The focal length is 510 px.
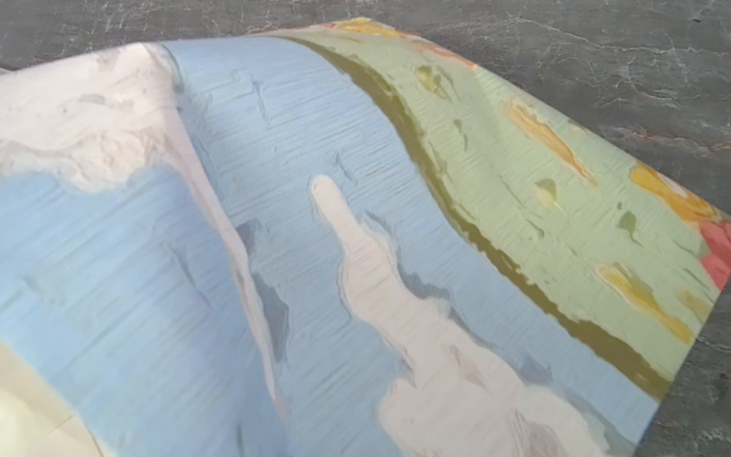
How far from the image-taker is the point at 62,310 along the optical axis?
0.235 feet

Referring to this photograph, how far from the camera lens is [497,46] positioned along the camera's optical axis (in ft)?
1.34

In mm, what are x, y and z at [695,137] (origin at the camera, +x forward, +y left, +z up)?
(372, -208, 57)

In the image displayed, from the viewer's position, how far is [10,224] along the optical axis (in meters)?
0.08

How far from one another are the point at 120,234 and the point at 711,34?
1.472 feet

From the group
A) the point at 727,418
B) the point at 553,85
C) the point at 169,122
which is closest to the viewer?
the point at 169,122

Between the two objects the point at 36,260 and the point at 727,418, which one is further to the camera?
the point at 727,418

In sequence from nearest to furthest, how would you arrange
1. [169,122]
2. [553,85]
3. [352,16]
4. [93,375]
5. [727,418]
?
[93,375] → [169,122] → [727,418] → [553,85] → [352,16]

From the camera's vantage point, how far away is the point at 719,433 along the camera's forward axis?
30.2 centimetres

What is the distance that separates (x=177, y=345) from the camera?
76mm

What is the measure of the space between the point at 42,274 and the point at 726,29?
470 millimetres

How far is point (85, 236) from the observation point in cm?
7.9

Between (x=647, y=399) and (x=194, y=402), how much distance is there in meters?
0.13

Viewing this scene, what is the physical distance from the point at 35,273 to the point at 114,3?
1.557 feet

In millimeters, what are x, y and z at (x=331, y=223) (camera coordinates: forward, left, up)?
(133, 10, 2)

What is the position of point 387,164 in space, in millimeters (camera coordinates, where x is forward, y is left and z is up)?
(153, -5, 18)

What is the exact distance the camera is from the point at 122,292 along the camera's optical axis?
76 millimetres

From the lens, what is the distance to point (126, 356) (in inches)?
2.83

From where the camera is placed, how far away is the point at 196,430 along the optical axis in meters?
0.07

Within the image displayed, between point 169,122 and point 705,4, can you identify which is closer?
point 169,122

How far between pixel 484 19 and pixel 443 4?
3.6 centimetres
